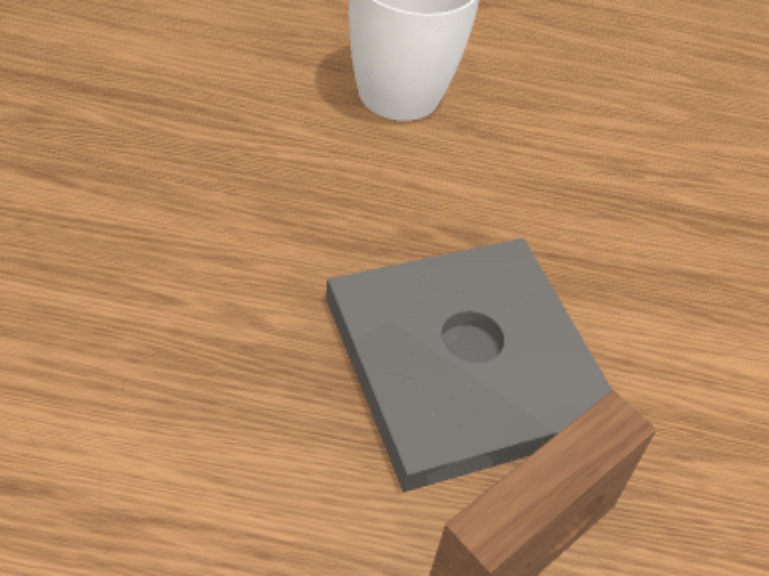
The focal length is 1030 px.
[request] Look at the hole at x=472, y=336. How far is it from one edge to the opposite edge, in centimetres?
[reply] 3 cm
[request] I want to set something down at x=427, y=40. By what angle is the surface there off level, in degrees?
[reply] 87 degrees
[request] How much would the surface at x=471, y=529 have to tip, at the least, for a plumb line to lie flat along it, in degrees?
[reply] 90 degrees
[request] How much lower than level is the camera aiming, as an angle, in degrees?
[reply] 50 degrees
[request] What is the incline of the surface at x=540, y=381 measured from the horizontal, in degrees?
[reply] 0 degrees
